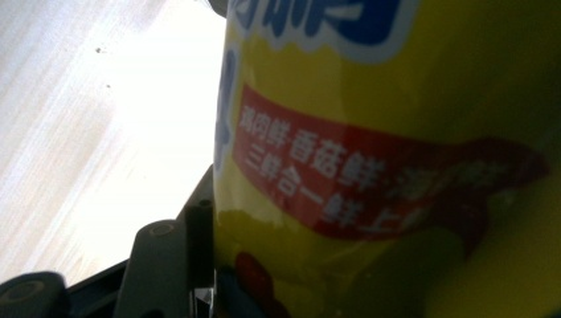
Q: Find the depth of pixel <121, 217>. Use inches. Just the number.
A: 10.7
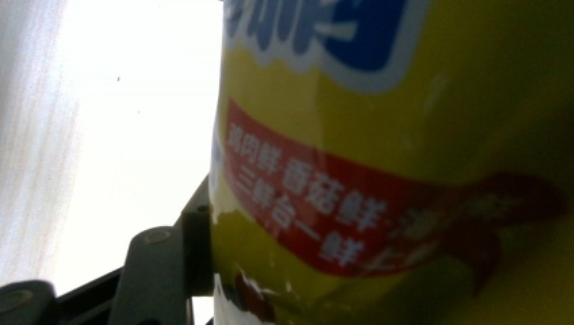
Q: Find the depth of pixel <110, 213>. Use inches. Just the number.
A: 7.5
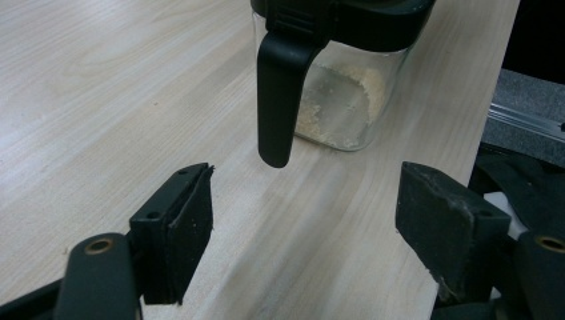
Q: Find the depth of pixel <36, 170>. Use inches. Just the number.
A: 6.1
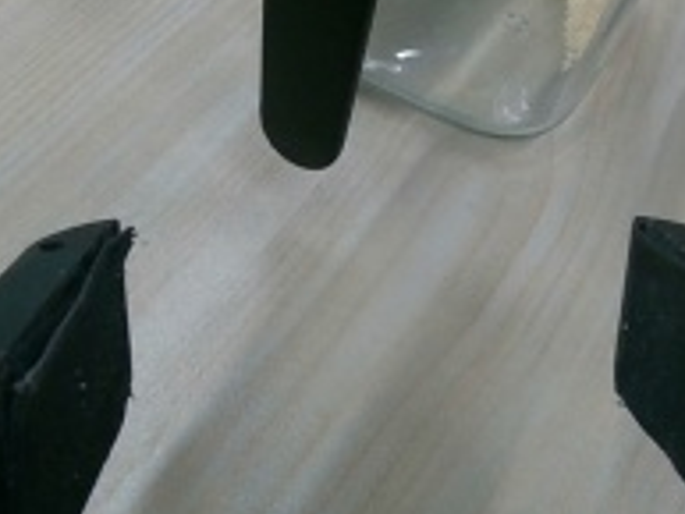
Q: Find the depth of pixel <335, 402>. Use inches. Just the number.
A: 5.2
